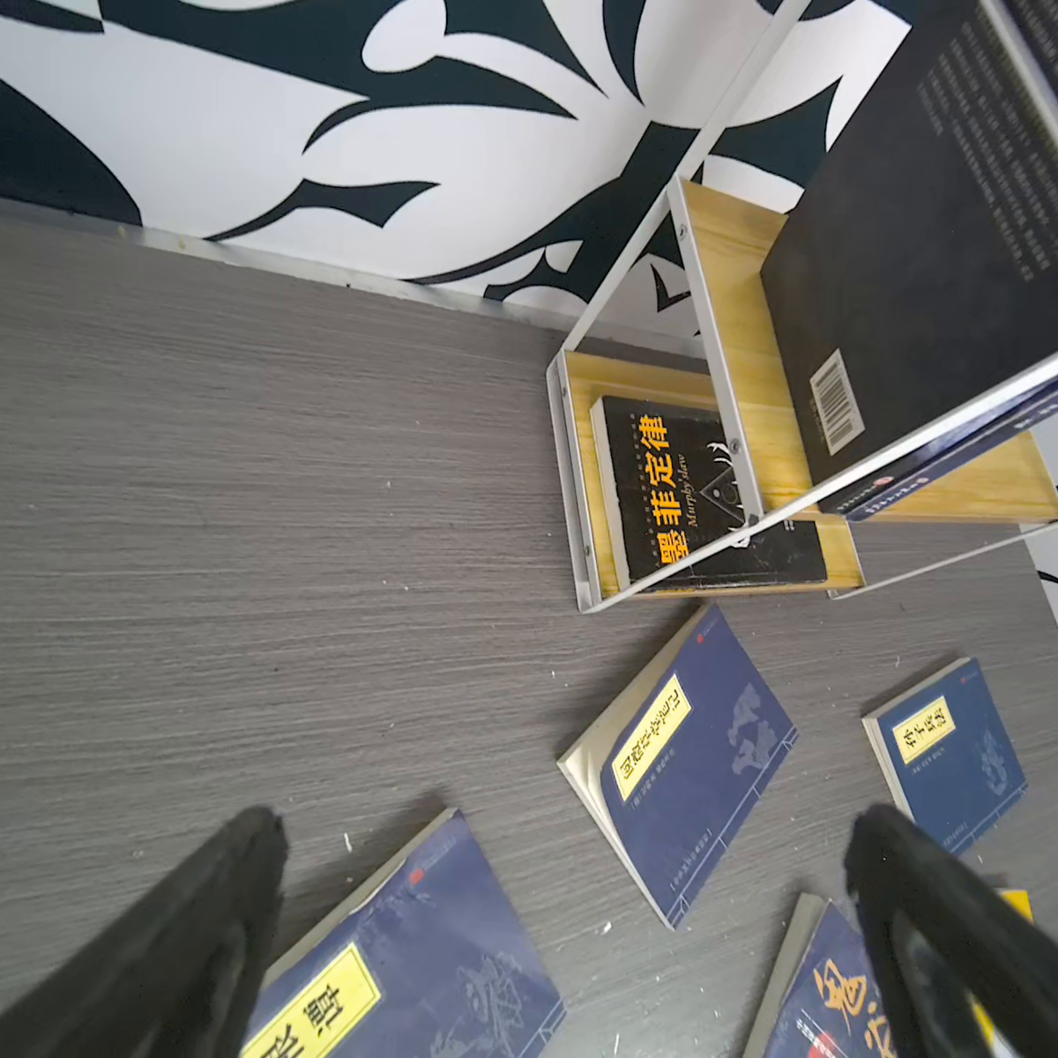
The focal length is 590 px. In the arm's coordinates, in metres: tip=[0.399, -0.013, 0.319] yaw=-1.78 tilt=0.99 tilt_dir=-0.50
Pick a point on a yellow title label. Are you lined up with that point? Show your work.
Yellow title label: at (667, 711)
Going straight down, the gripper lands at: (344, 830)
Offset right in the picture ≈ 0.220 m
Offset up in the picture ≈ 0.073 m
Picture right, in the arm's axes = (cos(yaw), sin(yaw)) = (cos(-1.78), sin(-1.78)) = (-0.208, -0.978)
Picture up, in the arm's axes = (-sin(yaw), cos(yaw)) = (0.978, -0.208)
Move = offset right · picture right + offset up · picture up = 0.220 · (-0.208, -0.978) + 0.073 · (0.978, -0.208) = (0.026, -0.230) m
Goal = tip + move = (0.399, -0.013) + (0.026, -0.230) = (0.425, -0.243) m
Length of the move = √(0.026² + (-0.230)²) = 0.231 m
Lined up (within 0.02 m)? 0.231 ≥ 0.02, so no
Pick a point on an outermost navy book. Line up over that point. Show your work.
Outermost navy book: at (667, 769)
Going straight down, the gripper lands at: (344, 830)
Offset right in the picture ≈ 0.219 m
Offset up in the picture ≈ 0.036 m
Picture right, in the arm's axes = (cos(yaw), sin(yaw)) = (cos(-1.78), sin(-1.78)) = (-0.208, -0.978)
Picture up, in the arm's axes = (-sin(yaw), cos(yaw)) = (0.978, -0.208)
Move = offset right · picture right + offset up · picture up = 0.219 · (-0.208, -0.978) + 0.036 · (0.978, -0.208) = (-0.010, -0.222) m
Goal = tip + move = (0.399, -0.013) + (-0.010, -0.222) = (0.389, -0.235) m
Length of the move = √((-0.010)² + (-0.222)²) = 0.222 m
Lined up already (within 0.02 m)? 0.222 ≥ 0.02, so no
